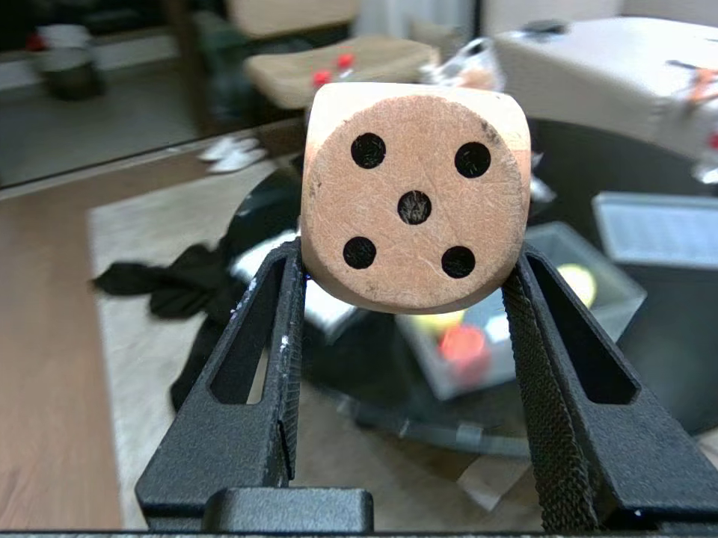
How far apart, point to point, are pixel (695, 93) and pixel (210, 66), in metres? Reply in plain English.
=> The direct distance between pixel (695, 93) and pixel (210, 66) works out to 1.86 m.
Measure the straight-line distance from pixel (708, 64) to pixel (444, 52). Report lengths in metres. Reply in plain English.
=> The distance from pixel (708, 64) to pixel (444, 52) is 0.84 m.
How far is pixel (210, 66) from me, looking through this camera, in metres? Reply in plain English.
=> The distance from the camera to pixel (210, 66) is 2.19 m.
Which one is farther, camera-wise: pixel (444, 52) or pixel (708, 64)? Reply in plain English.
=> In terms of distance to the camera, between pixel (444, 52) and pixel (708, 64) the larger belongs to pixel (444, 52).
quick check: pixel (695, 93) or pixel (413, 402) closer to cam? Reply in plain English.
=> Between pixel (413, 402) and pixel (695, 93), the nearer to the camera turns out to be pixel (413, 402).
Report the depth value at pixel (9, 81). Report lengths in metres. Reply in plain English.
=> From the lens, pixel (9, 81) is about 2.82 m away.
